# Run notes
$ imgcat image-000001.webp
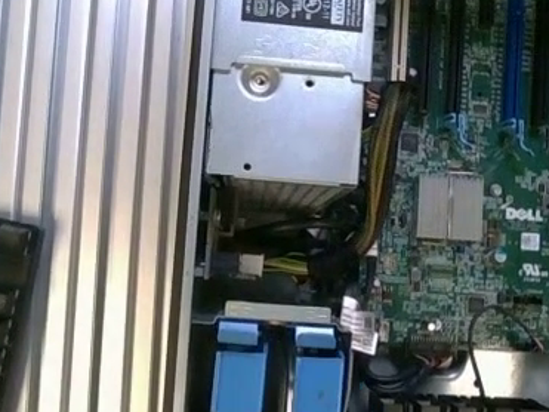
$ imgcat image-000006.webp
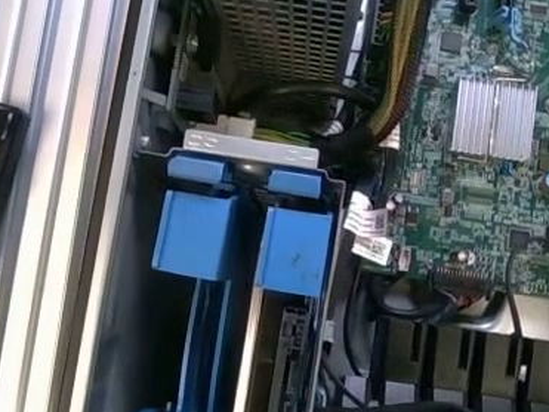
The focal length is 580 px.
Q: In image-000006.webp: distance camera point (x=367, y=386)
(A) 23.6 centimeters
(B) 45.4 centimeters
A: (A)
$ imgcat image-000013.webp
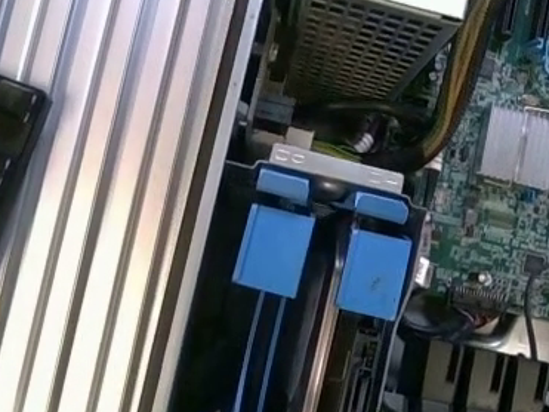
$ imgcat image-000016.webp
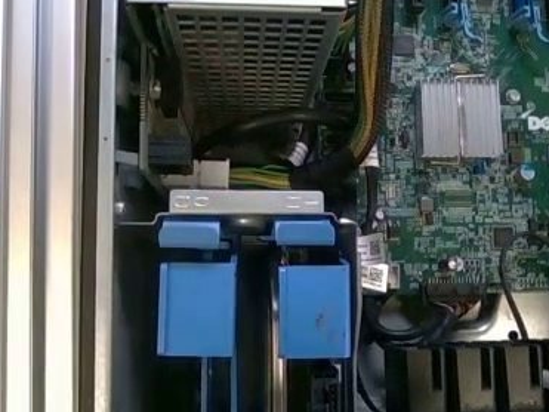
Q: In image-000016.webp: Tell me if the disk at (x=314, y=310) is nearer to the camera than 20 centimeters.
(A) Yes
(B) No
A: (A)
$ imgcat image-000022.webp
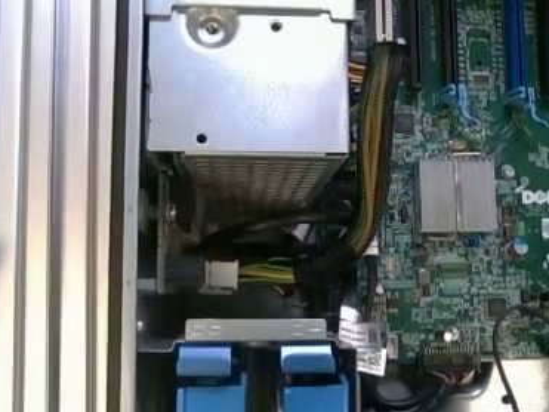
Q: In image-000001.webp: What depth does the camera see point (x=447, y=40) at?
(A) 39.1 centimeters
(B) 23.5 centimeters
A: (A)
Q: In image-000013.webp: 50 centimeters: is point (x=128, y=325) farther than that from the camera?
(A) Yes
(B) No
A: (B)
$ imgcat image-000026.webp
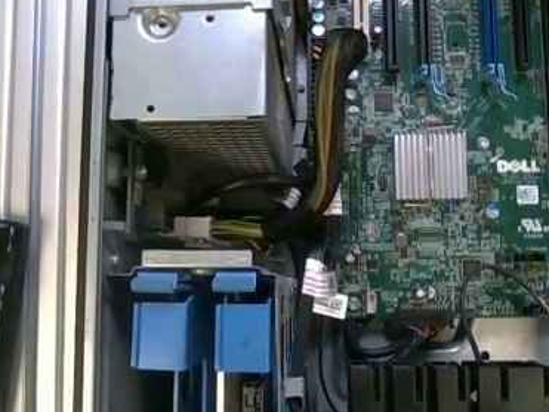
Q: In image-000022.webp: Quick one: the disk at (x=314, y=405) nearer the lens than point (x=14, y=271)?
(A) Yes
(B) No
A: (A)
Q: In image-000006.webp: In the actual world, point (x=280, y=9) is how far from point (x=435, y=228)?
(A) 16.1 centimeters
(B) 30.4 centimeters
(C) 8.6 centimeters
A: (A)
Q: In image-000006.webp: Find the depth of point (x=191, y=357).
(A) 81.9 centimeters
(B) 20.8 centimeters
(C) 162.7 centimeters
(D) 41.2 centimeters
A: (B)
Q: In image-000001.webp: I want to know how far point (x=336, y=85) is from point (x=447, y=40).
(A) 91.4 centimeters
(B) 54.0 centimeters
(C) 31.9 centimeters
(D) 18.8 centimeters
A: (D)
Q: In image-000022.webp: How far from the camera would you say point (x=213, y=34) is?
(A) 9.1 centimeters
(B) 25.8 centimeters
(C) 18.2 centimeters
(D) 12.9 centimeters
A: (C)
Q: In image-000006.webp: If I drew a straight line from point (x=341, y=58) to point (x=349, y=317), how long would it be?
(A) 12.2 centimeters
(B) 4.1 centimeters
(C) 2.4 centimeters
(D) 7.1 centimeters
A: (A)
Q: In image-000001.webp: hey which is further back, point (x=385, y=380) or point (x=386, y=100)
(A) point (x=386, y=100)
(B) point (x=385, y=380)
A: (B)
